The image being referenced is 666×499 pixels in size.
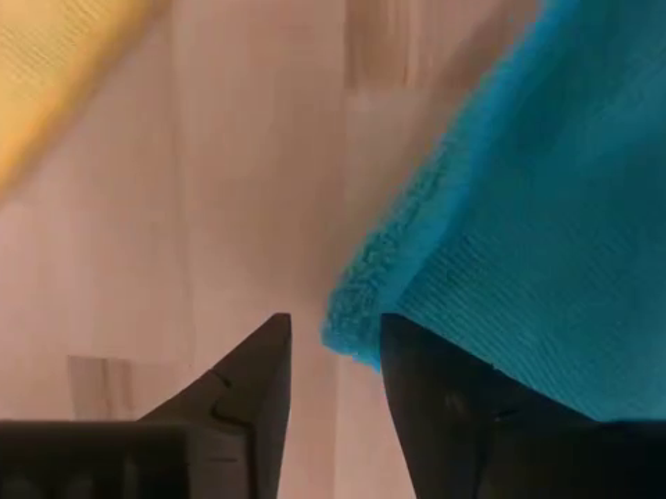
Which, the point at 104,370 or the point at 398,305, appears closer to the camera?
the point at 398,305

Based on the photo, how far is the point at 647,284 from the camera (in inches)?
4.32

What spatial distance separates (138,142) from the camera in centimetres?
11.8

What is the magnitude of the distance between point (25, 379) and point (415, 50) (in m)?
0.16

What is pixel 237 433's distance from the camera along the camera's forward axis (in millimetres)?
53

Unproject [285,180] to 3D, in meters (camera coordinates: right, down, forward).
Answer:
(-0.013, -0.018, 0.118)

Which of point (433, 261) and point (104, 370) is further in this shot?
point (104, 370)

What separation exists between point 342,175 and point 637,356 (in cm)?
8.3

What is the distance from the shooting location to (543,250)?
0.11 meters

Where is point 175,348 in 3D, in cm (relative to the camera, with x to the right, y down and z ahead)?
(-4.8, 3.0, 13.3)

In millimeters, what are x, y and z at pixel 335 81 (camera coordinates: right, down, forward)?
(0, -41, 110)

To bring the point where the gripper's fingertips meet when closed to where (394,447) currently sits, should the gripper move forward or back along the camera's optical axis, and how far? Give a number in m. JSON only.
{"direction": "forward", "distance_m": 0.026}

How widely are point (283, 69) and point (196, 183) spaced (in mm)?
37

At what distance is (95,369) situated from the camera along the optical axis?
13.8cm

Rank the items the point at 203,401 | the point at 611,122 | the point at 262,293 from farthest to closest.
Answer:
1. the point at 262,293
2. the point at 611,122
3. the point at 203,401

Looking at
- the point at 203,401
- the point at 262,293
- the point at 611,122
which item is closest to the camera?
the point at 203,401

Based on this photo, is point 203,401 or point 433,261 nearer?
point 203,401

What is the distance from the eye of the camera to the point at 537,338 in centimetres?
11.4

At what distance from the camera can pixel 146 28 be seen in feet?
0.36

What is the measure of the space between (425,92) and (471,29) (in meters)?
0.02

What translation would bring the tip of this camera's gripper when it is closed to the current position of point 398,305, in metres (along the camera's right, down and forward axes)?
(0.016, -0.005, 0.007)

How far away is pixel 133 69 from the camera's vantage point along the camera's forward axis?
113 mm

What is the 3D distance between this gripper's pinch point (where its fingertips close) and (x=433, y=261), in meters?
0.03

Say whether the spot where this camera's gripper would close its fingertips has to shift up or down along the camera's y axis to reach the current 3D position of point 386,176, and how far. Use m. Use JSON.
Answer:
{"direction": "up", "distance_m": 0.038}

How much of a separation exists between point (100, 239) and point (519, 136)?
11.4cm

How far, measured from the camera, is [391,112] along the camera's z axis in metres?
0.11

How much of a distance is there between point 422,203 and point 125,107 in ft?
0.27
